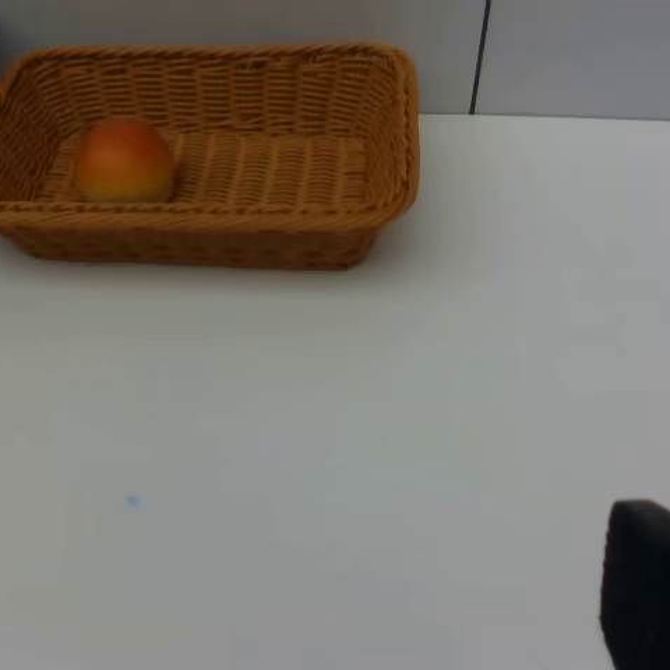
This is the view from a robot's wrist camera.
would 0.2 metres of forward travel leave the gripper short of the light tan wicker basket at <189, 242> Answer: Yes
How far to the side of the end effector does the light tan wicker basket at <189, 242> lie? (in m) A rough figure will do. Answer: 0.04 metres left
